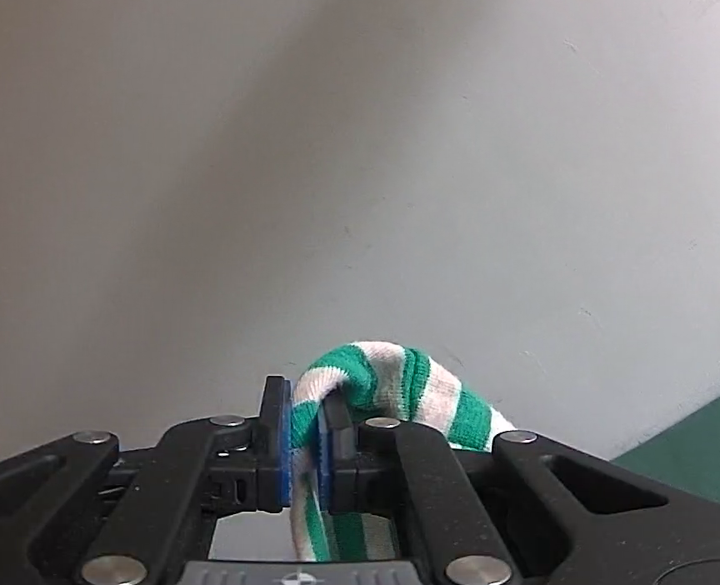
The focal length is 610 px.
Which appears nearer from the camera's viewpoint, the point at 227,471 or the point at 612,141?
the point at 227,471

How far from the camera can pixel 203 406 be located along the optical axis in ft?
2.998

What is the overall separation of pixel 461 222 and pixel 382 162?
113 millimetres

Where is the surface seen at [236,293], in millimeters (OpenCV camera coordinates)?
(-166, 2, 821)

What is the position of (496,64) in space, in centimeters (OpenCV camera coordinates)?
(15.1, -24.1, 62.1)

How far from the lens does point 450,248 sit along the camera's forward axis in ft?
2.334

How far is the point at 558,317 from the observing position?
70.1cm

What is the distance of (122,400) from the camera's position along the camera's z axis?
0.957m

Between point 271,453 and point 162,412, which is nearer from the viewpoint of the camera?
point 271,453

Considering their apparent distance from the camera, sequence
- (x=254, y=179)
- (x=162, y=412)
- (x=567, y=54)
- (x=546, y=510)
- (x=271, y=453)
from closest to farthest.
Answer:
(x=546, y=510) < (x=271, y=453) < (x=567, y=54) < (x=254, y=179) < (x=162, y=412)

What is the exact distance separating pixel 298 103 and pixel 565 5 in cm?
32.8

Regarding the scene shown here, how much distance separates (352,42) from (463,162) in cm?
18.5

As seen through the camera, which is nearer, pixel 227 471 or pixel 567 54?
pixel 227 471

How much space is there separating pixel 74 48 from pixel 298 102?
35.4 centimetres

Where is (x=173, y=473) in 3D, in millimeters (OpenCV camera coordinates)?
(-25, 25, 78)

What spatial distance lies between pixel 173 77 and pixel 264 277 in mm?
287

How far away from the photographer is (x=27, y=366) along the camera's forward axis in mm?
992

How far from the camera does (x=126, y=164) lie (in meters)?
0.798

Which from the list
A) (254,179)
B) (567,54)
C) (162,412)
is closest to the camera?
(567,54)

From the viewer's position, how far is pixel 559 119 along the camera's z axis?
2.042 ft

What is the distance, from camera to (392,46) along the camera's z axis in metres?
0.646

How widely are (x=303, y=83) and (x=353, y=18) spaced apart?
0.098m

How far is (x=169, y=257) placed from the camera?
0.832 m
